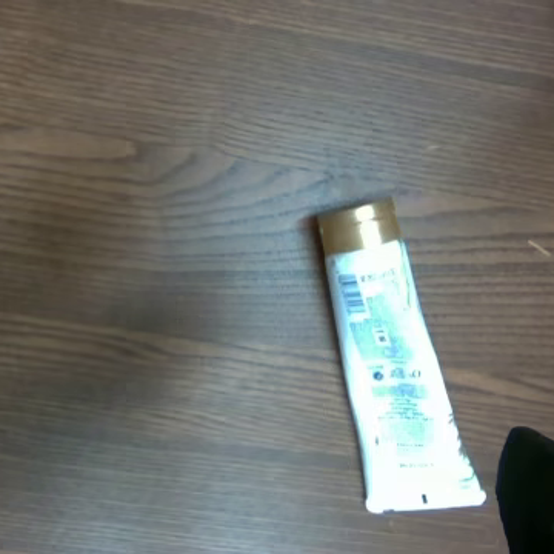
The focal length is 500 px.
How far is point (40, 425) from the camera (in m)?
0.333
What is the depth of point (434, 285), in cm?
34.9
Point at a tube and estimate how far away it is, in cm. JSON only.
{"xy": [420, 477], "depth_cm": 31.8}
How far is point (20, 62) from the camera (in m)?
0.317
